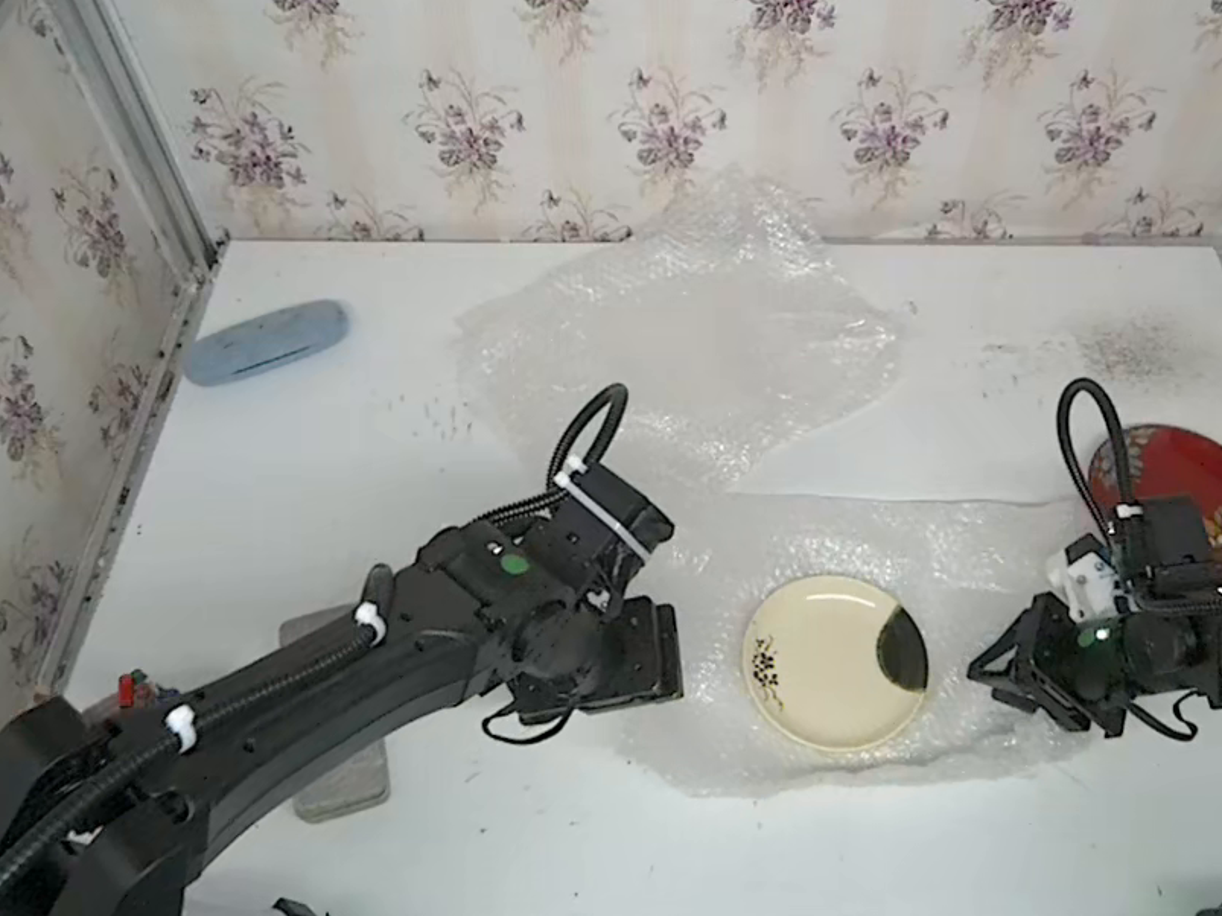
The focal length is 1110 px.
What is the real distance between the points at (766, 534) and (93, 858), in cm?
63.6
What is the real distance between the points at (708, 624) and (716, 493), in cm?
14.1
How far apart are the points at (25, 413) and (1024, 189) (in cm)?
101.0
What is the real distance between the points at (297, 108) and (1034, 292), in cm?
79.7
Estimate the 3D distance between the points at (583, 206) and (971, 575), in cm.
57.1
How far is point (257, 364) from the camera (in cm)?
109.4
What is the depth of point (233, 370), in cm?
109.0
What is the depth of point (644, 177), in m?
1.205
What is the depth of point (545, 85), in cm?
111.5
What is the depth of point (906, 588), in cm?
95.6
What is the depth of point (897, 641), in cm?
90.8
